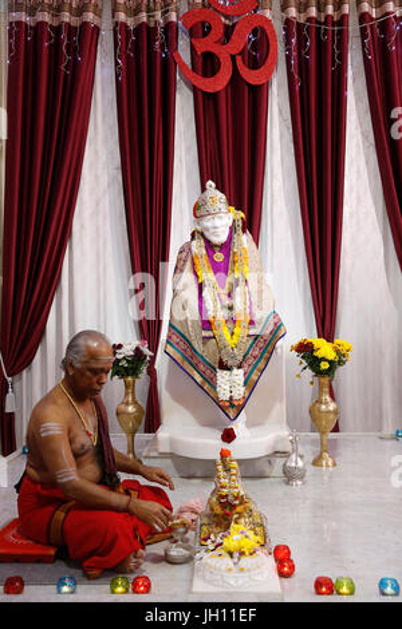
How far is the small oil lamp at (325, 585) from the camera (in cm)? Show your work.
Edges: (313, 585), (334, 585)
Physical size ~ 8.7 cm
Size in the image = 334 - 313 = 21 px
Focal length ~ 600 px
Distance from the camera = focal length * physical size / size in the image = 600 * 8.7 / 21 = 248.6 cm
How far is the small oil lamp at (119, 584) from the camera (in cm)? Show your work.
Edges: (109, 585), (130, 585)
Physical size ~ 8.8 cm
Size in the image = 130 - 109 = 21 px
Distance from the camera = focal length * physical size / size in the image = 600 * 8.8 / 21 = 251.4 cm
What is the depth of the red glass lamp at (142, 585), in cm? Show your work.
Edges: (131, 584), (151, 584)
Physical size ~ 8.7 cm
Size in the image = 151 - 131 = 20 px
Distance from the camera = focal length * physical size / size in the image = 600 * 8.7 / 20 = 261.0 cm
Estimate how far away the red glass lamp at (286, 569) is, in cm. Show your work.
Edges: (286, 558), (286, 578)
Physical size ~ 9.2 cm
Size in the image = 578 - 558 = 20 px
Distance from the camera = focal length * physical size / size in the image = 600 * 9.2 / 20 = 276.0 cm
